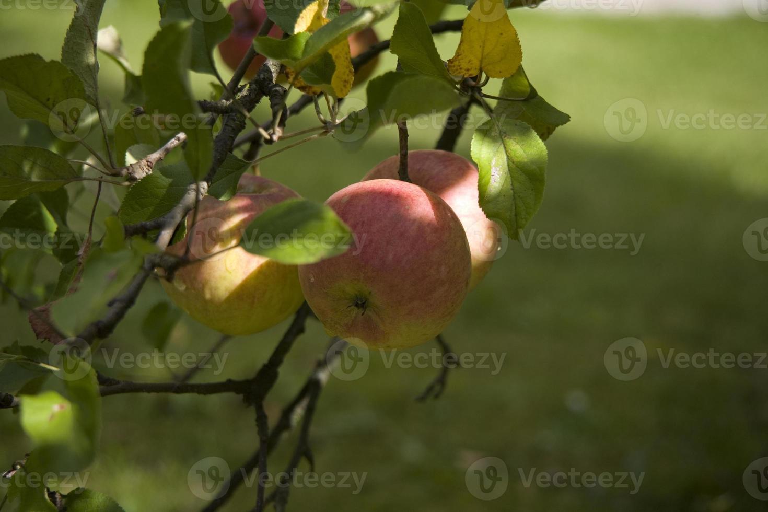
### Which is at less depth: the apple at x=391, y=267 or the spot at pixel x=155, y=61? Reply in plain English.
The spot at pixel x=155, y=61 is closer to the camera.

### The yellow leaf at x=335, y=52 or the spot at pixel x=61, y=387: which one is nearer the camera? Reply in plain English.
The spot at pixel x=61, y=387.

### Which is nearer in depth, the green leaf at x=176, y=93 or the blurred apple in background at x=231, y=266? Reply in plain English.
It looks like the green leaf is nearer.

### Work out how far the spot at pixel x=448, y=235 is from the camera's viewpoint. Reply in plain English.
48.2 centimeters.

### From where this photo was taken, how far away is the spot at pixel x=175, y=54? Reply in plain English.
Roughly 39.2 centimeters.

